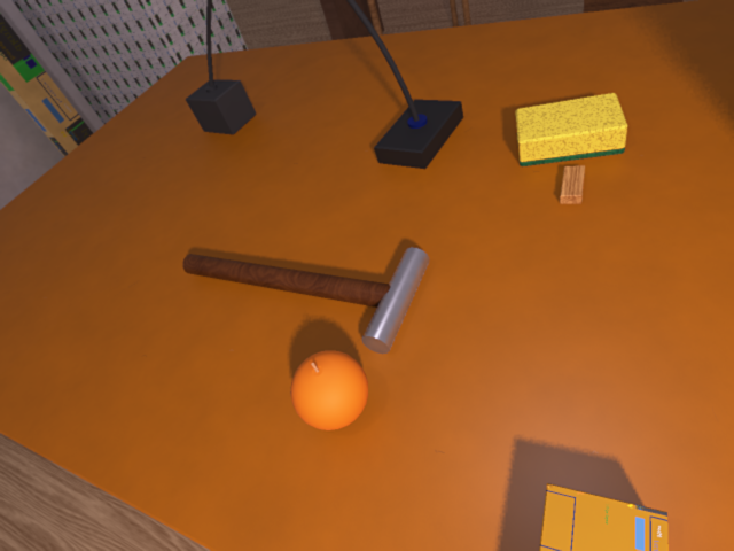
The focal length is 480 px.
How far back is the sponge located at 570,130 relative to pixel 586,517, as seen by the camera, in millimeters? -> 246
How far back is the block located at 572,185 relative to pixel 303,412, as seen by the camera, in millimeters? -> 128
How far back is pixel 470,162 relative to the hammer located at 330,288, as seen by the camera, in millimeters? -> 111
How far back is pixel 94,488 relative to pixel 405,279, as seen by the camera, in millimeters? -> 786
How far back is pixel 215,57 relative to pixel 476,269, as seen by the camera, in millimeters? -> 656
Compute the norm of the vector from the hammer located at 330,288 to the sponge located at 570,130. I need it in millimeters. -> 313
